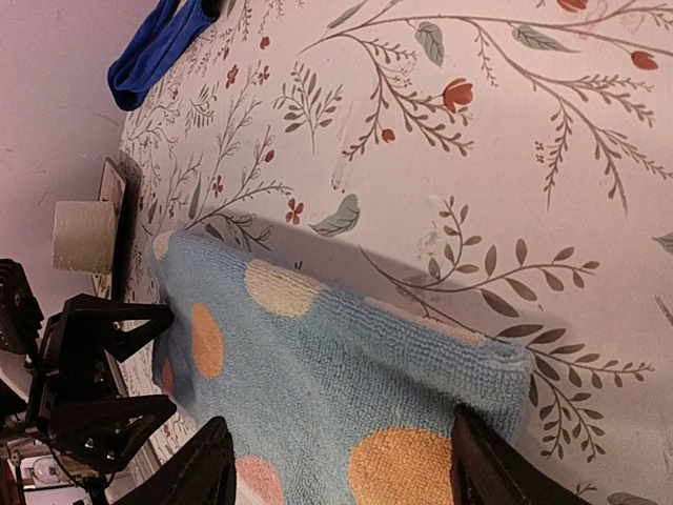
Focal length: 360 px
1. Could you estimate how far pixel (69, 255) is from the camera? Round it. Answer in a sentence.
From the viewpoint of this photo, pixel (69, 255) is 14 inches away.
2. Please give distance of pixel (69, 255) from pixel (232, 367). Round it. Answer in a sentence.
As the crow flies, pixel (69, 255) to pixel (232, 367) is 13 inches.
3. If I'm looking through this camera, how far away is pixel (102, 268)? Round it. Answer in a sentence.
From where the picture was taken, pixel (102, 268) is about 16 inches away.
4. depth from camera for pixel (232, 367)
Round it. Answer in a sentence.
The camera is separated from pixel (232, 367) by 7 inches.
